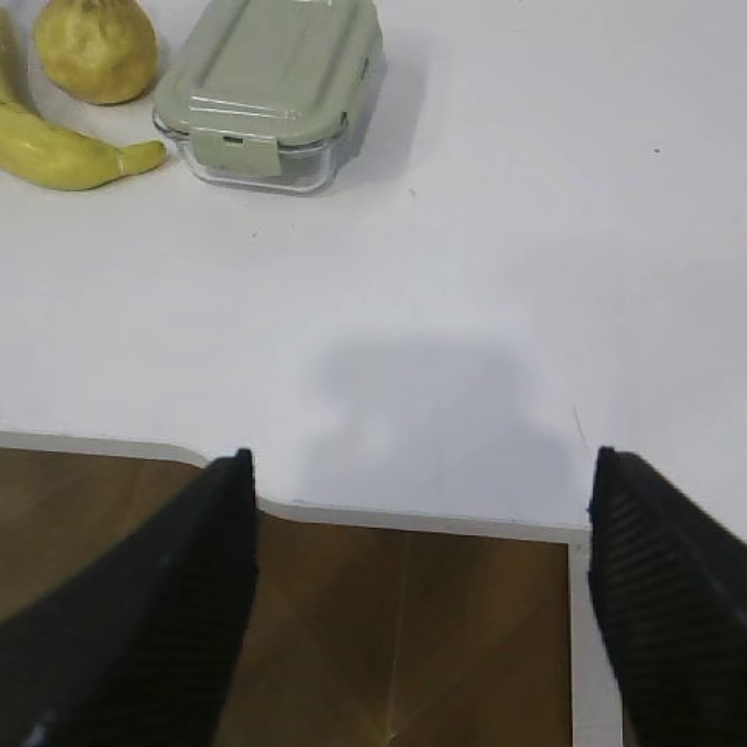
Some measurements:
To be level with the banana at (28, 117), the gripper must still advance 34.2 cm.
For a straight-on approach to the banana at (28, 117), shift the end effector 20.8 cm to the left and 1.2 cm up.
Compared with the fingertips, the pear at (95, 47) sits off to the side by 17.9 cm to the left.
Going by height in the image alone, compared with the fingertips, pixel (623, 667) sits lower.
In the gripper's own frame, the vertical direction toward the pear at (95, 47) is up.
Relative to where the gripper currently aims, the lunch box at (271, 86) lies 7.2 cm to the left and 3.0 cm up.
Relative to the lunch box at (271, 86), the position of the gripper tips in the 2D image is lower.
